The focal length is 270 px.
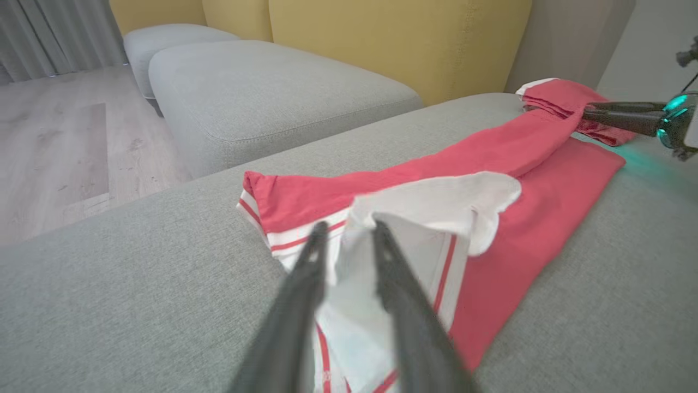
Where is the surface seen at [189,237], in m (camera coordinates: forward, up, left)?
(0.207, -0.023, 0.125)

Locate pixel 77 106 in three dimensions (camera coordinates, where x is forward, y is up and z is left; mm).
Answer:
(1531, 623, 1658)

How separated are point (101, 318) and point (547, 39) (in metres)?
1.036

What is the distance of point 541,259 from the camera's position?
0.598ft

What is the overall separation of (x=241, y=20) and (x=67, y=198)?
1.279 metres

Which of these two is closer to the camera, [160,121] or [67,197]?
[67,197]

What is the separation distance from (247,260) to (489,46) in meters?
0.782

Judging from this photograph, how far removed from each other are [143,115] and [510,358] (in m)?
1.828

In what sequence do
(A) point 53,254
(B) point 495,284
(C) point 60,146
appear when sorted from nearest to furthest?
(B) point 495,284, (A) point 53,254, (C) point 60,146

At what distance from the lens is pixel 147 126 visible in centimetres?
128.9

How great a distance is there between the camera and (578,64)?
0.674m

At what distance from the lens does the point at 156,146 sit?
3.736ft

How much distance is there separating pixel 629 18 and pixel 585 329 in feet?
3.420

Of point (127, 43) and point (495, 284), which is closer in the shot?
point (495, 284)

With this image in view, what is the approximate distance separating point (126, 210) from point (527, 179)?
0.375m

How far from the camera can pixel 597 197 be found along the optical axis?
24.6 centimetres

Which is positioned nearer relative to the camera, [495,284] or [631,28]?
[495,284]

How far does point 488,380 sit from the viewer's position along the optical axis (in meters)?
0.129

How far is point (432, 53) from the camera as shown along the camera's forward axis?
67.5cm

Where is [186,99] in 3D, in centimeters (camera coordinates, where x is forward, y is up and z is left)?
(60.0, 25.0, 37.3)

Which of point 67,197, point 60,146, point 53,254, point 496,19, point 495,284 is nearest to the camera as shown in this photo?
point 495,284

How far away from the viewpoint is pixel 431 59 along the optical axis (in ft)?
2.244

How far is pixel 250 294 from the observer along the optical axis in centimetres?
16.4
